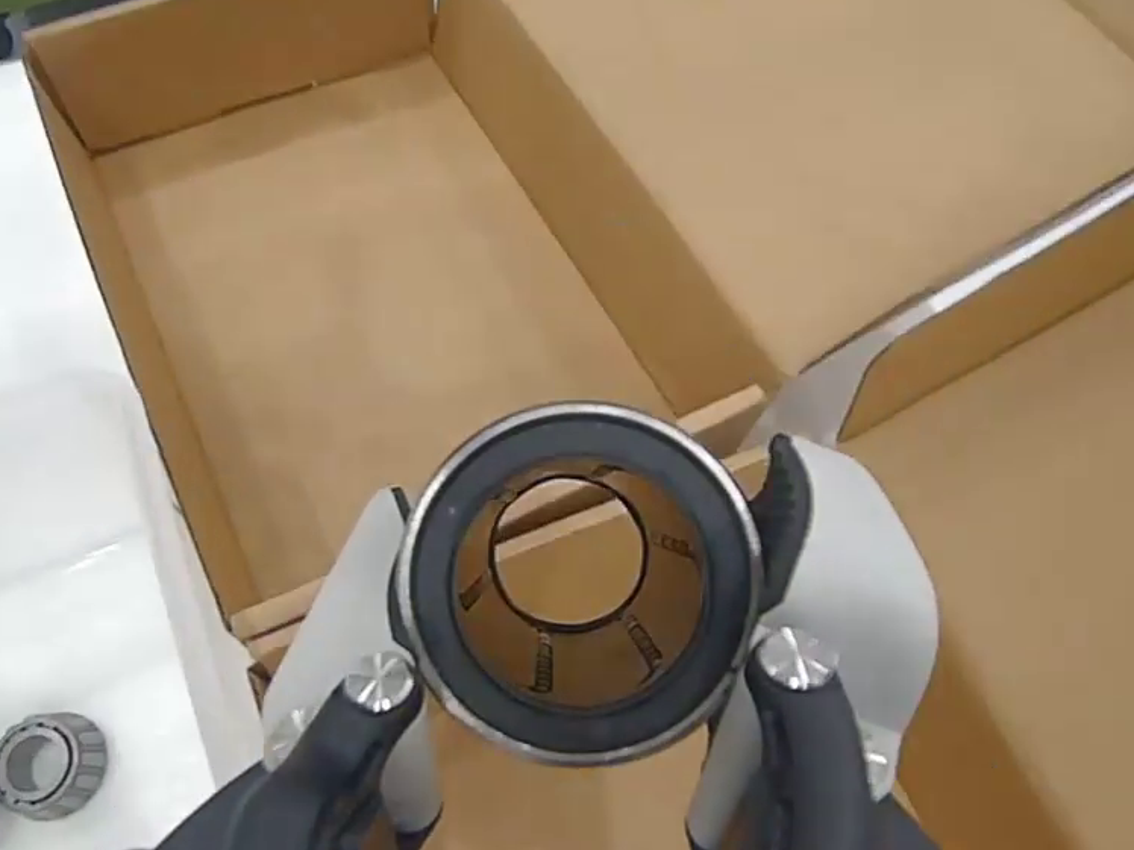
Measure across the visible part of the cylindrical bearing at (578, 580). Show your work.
Physical span: about 4.9 cm
Endpoints: (527, 756), (628, 410)
Span in pixels = sqrt((628 - 527)^2 + (756 - 410)^2) = 360 px
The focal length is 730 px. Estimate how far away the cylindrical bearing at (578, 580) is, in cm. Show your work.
Distance from the camera = focal length * physical span / span in pixels = 730 * 4.9 / 360 = 9.9 cm
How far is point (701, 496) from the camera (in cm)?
10.0
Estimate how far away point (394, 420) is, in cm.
32.3
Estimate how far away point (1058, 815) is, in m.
0.205
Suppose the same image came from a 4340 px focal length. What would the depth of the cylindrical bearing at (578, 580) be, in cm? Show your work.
Distance from the camera = focal length * physical span / span in pixels = 4340 * 4.9 / 360 = 59.1 cm
